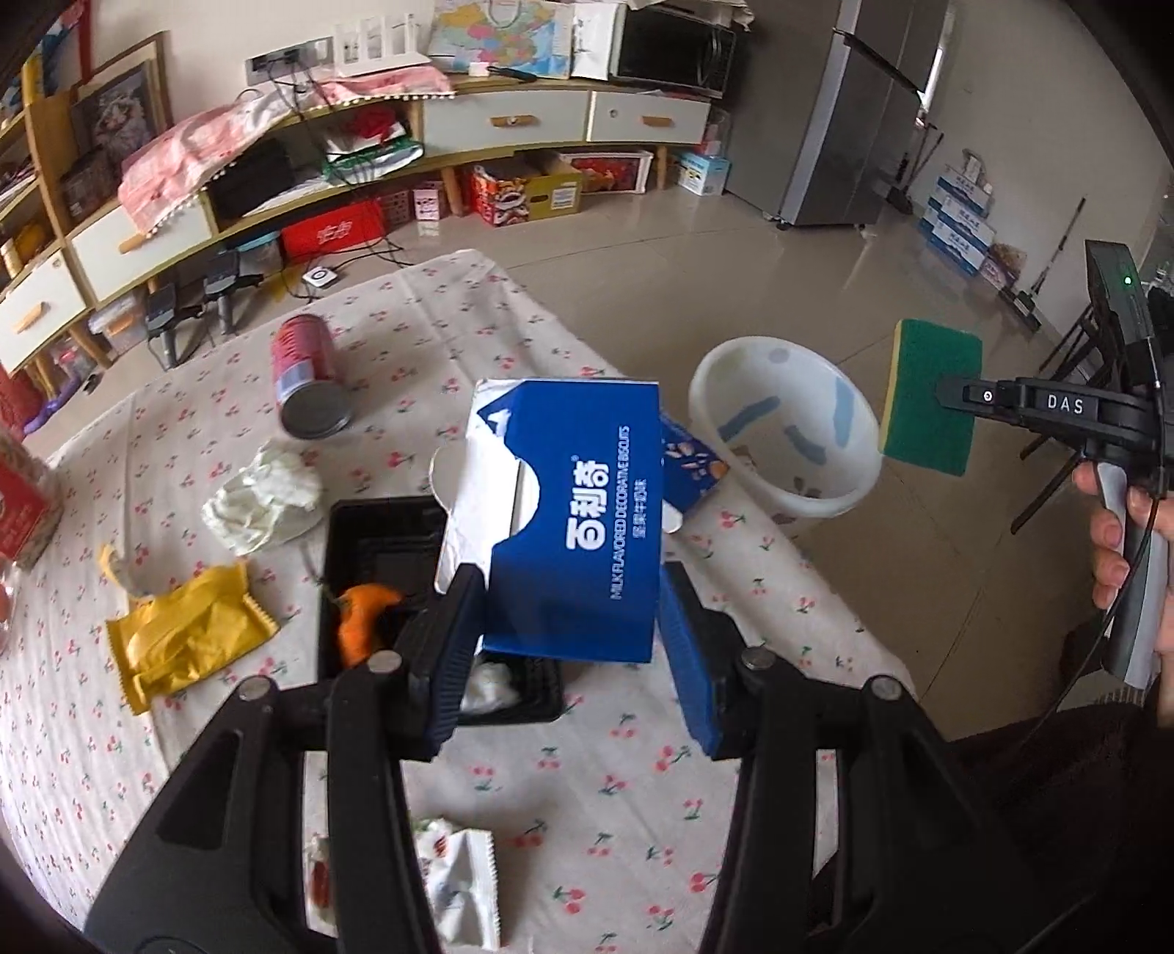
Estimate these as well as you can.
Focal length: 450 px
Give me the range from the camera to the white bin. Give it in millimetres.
The camera is 457 mm from the white bin.
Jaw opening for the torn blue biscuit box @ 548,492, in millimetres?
65 mm wide.
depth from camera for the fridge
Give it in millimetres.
About 1021 mm.
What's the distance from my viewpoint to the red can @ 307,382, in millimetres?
Close to 241 mm.
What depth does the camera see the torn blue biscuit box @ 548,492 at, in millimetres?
About 132 mm.
